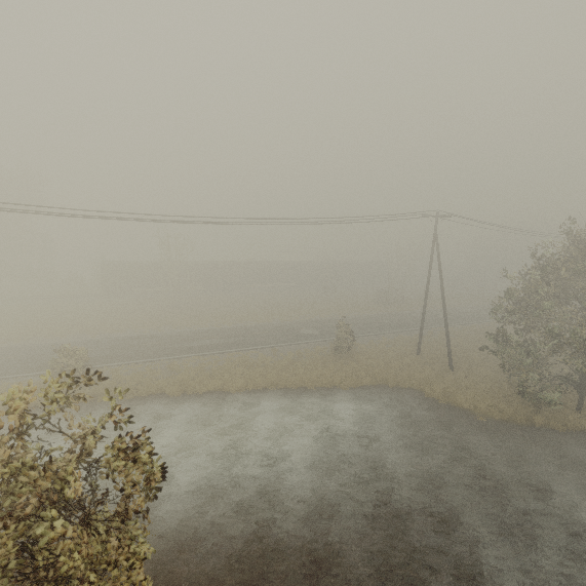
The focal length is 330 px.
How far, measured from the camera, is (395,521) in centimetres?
1234

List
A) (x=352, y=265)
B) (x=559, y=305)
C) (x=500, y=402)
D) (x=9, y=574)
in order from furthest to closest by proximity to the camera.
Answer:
(x=352, y=265), (x=500, y=402), (x=559, y=305), (x=9, y=574)

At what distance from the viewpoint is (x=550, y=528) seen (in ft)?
40.8

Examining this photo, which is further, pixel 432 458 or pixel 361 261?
pixel 361 261

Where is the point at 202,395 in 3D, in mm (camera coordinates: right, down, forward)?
(-5729, 6496, 20920)

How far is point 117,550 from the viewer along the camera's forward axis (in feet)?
22.1

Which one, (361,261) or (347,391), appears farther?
(361,261)

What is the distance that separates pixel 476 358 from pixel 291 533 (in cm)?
2260

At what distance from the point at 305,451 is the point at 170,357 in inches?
567

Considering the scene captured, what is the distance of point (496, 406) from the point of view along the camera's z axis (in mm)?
20814

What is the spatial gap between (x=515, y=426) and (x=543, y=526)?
24.0 ft

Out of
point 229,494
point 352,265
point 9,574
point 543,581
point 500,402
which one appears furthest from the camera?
point 352,265

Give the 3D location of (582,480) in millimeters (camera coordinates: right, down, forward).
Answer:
(12564, 8165, 14903)

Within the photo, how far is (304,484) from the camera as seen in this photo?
45.8ft

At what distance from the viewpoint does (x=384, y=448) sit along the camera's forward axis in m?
16.5

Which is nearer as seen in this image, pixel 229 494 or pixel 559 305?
pixel 229 494

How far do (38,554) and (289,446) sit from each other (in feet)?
37.6

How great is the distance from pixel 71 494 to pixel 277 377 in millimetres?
18491

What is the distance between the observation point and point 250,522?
473 inches
